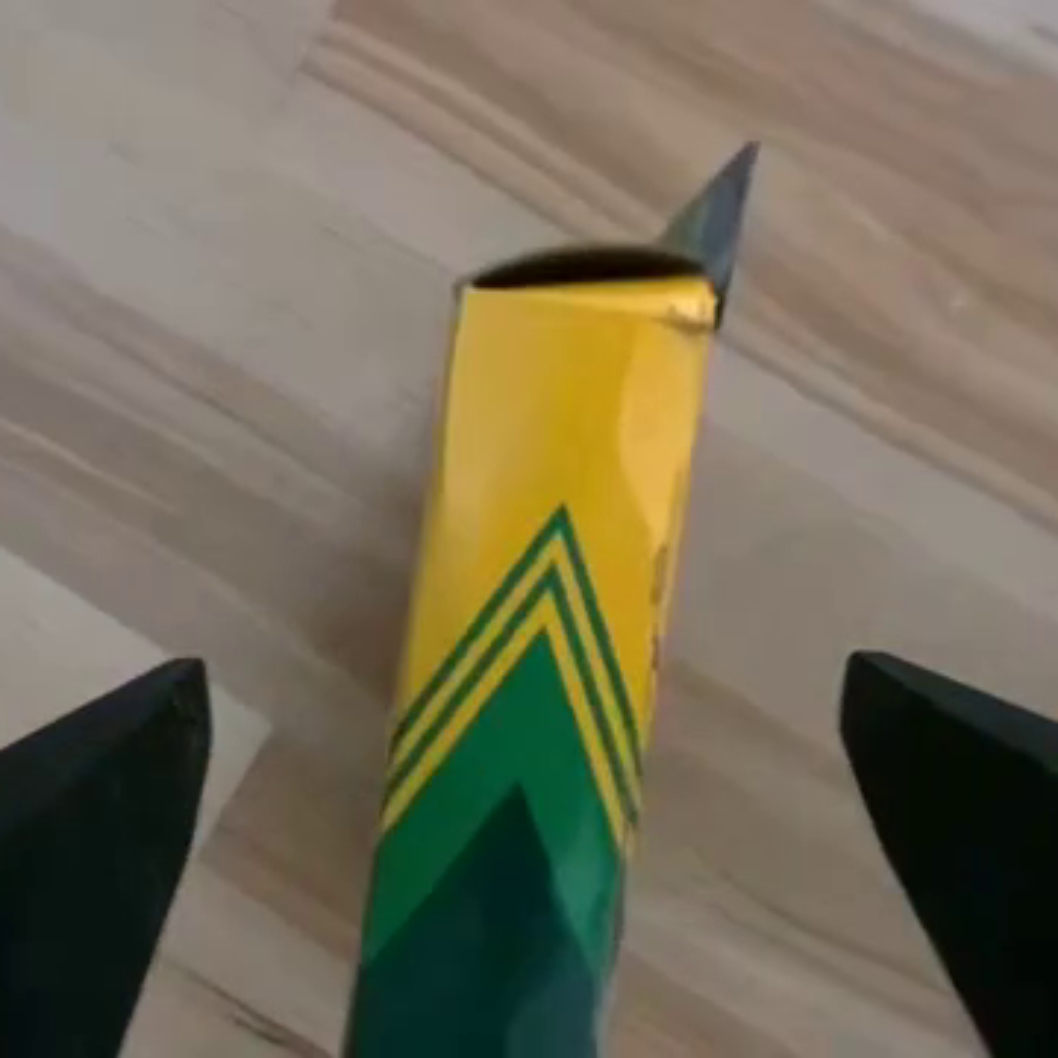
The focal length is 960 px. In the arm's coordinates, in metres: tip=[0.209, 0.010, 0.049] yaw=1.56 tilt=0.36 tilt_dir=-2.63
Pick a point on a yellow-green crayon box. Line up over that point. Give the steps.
Yellow-green crayon box: pixel (553, 589)
Spot straight below the gripper: (540, 695)
Error right in the picture ≈ 0.003 m
Error up in the picture ≈ 0.015 m
Picture right, in the arm's axes = (cos(yaw), sin(yaw)) = (cos(1.56), sin(1.56)) = (0.011, 1.000)
Picture up, in the arm's axes = (-sin(yaw), cos(yaw)) = (-1.000, 0.011)
Move = error right × picture right + error up × picture up = 0.003 × (0.011, 1.000) + 0.015 × (-1.000, 0.011) = (-0.015, 0.003) m
Goal = tip + move = (0.209, 0.010) + (-0.015, 0.003) = (0.194, 0.013) m
Length of the move = √((-0.015)² + 0.003²) = 0.015 m
Lined up to begin with (within 0.02 m)? 0.015 < 0.02, so yes
